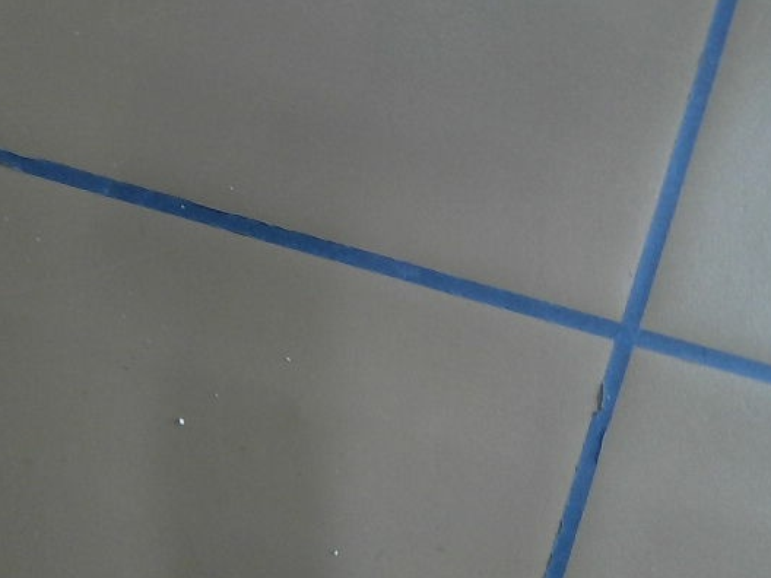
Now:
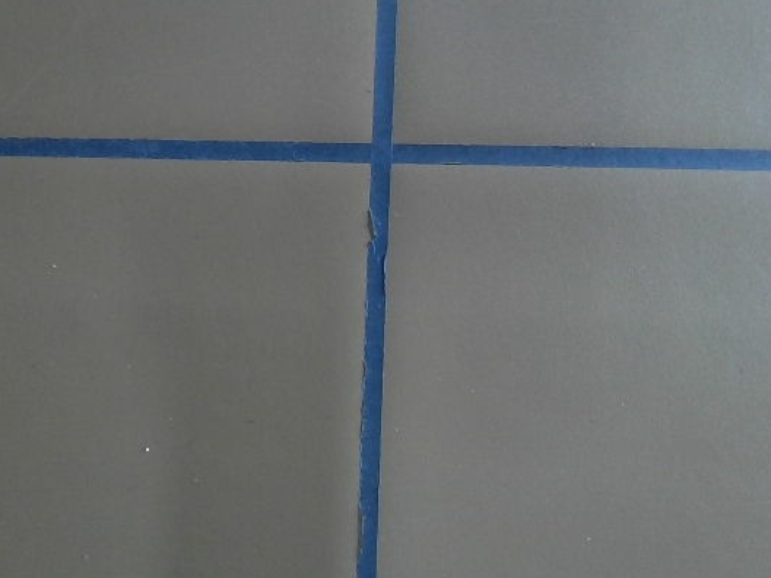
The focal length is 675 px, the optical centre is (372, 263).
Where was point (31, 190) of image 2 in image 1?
[284, 281]
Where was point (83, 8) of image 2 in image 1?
[379, 120]
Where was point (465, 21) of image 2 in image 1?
[734, 233]
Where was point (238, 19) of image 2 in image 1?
[526, 174]
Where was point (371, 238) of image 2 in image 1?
[597, 409]
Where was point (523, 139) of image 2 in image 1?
[757, 355]
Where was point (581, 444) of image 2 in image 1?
out of view
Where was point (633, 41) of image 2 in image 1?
out of view
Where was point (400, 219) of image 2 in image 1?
[628, 399]
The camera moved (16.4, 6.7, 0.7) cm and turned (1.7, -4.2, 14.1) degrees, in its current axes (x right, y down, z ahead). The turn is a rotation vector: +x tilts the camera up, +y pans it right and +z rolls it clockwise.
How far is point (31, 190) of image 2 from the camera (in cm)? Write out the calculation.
Same point in image 1: (284, 281)
Lens distortion: small
Corrected for the turn = (284, 281) rotated by (-1.7, 4.2, -14.1) degrees = (343, 315)
Parallax in x = 343 - 31 = 312 px
Pixels from centre = 343 - 372 = -29 px
Depth = (focal length * move right - pixels from centre * move ahead) / parallax = (675 * 16.4 - (-29) * 0.7) / 312 = (11070 - (-20.3)) / 312 = 11090.3 / 312 = 35.5 cm
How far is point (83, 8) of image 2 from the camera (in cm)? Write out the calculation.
Same point in image 1: (379, 120)
Lens distortion: small
Corrected for the turn = (379, 120) rotated by (-1.7, 4.2, -14.1) degrees = (395, 137)
Parallax in x = 395 - 83 = 312 px
Pixels from centre = 395 - 372 = 23 px
Depth = (focal length * move right - pixels from centre * move ahead) / parallax = (675 * 16.4 - 23 * 0.7) / 312 = (11070 - 16.1) / 312 = 11053.9 / 312 = 35.4 cm
